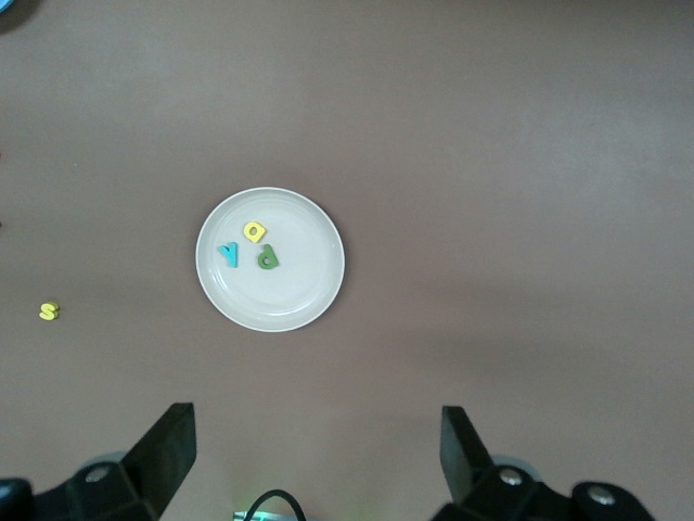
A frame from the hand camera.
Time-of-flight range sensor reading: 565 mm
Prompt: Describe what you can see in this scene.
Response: A round, pale plate sits on a plain brownish-grey surface with three small colourful letter shapes on it. A yellow letter S lies off to the left, and black gripper parts show at the bottom of the photo.

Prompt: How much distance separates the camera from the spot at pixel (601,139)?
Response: 0.553 m

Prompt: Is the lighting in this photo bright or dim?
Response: The lighting is fairly soft and a little dim, with gentle shadows.

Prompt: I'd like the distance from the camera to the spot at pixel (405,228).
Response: 0.577 m

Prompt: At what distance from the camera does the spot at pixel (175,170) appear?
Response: 0.557 m

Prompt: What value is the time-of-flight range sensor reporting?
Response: The time-of-flight range sensor is reporting 565 mm.

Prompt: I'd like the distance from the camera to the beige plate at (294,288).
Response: 0.590 m

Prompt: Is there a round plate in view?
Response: Yes, there is a round plate on the surface.

